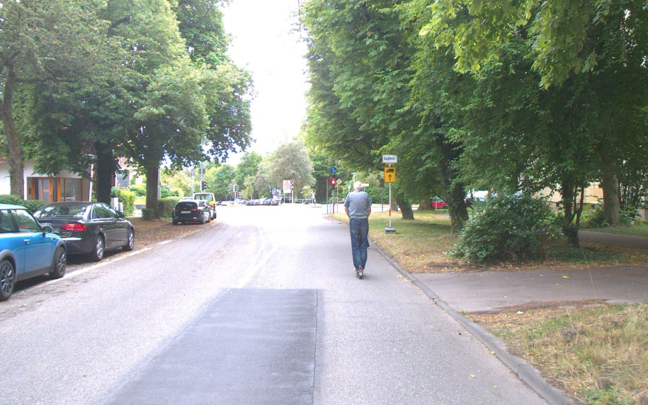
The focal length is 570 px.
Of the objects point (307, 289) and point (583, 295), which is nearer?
point (583, 295)

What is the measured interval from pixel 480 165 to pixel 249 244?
8.17 m

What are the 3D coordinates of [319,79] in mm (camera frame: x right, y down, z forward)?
(-263, -6358, 31059)

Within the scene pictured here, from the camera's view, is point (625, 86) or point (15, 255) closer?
point (15, 255)

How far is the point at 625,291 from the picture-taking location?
30.2 ft

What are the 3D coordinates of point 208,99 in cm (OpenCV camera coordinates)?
(-485, -415, 2411)

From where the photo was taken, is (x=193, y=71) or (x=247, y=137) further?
(x=247, y=137)

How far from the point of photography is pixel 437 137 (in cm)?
1797

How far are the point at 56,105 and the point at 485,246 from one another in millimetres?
16453

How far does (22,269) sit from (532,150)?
10.5 meters

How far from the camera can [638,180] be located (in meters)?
24.6

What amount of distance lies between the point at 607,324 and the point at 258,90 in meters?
31.0

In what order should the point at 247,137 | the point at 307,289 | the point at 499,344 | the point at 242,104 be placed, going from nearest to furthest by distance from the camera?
the point at 499,344 < the point at 307,289 < the point at 242,104 < the point at 247,137

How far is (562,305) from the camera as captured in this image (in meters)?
8.13

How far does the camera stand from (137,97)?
75.0 feet

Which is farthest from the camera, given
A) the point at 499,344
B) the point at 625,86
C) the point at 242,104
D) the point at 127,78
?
the point at 242,104

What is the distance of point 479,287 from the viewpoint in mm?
10007

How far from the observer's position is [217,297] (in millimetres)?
9151

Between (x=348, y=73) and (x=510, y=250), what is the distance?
353 inches

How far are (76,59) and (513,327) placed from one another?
1294 centimetres

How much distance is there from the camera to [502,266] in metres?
12.0

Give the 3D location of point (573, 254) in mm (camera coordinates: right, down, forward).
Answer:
(5761, 1138, 13131)

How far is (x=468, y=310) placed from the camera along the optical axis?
816 cm
